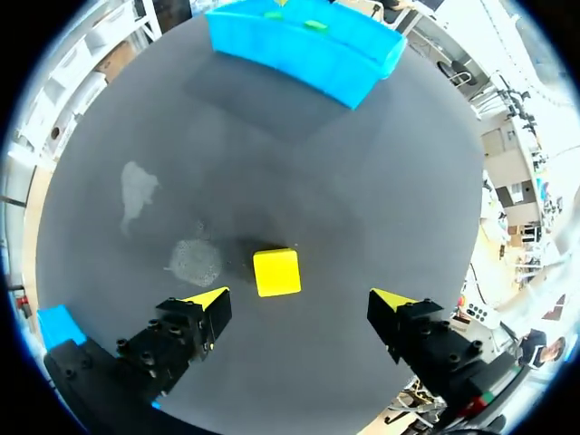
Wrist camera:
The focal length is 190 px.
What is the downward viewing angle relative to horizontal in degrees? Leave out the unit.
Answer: 79
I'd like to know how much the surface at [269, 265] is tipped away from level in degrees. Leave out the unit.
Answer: 4
